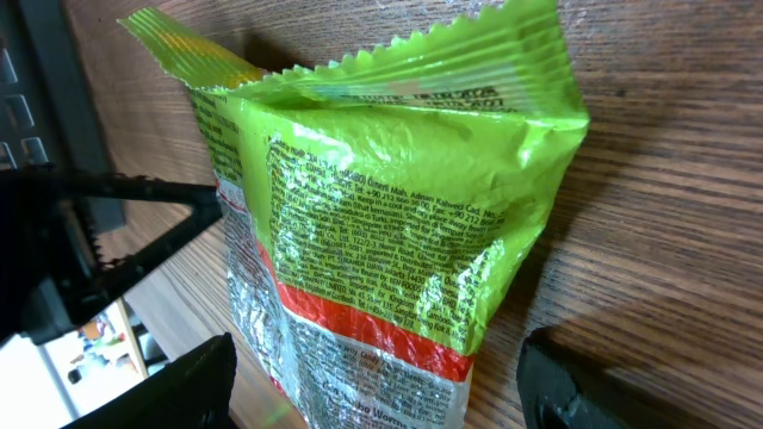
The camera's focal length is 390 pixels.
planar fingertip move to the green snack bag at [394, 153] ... 0.3 cm to the right, 5.0 cm up
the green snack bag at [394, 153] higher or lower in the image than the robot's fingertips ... higher
